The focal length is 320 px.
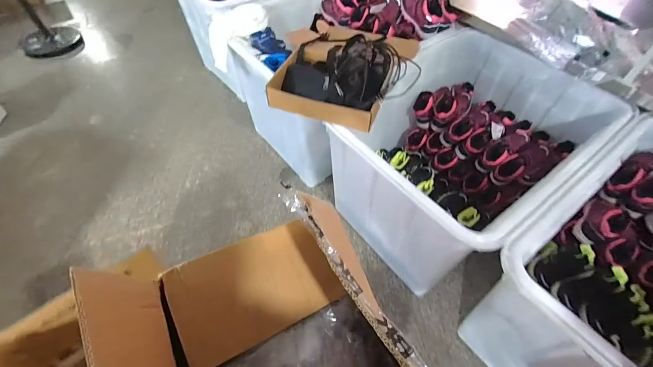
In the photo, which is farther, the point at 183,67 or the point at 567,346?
the point at 183,67

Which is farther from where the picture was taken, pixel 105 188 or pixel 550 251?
pixel 105 188

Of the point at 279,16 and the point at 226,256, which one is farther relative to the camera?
the point at 279,16

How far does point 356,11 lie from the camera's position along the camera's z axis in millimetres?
1523

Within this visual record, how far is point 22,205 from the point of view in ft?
5.067

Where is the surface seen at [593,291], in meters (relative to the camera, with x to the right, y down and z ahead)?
(0.827, 0.336, 0.961)

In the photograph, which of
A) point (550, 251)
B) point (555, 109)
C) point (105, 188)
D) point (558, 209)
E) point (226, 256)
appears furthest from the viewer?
point (105, 188)

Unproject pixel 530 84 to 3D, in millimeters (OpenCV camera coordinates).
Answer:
(893, -431, 1380)

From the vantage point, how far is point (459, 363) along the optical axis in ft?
3.775

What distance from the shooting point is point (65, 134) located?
1840 millimetres

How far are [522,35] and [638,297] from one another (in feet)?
3.449

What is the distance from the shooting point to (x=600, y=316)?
0.951 metres

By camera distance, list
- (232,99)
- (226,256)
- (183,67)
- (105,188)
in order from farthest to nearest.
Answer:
(183,67) → (232,99) → (105,188) → (226,256)

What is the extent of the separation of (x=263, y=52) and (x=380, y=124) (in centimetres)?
60.9

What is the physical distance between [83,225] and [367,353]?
5.081 ft

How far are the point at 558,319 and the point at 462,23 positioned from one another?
1.305 m

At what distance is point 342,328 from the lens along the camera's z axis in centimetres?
51.7

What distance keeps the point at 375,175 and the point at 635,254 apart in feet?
2.909

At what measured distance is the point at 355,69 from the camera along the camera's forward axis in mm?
1128

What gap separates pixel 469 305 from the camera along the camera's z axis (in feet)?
4.503

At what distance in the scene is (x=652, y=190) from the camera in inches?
42.13

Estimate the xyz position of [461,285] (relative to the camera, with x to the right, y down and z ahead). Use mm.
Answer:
(588, 446, 1366)

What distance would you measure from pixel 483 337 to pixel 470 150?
0.704 metres
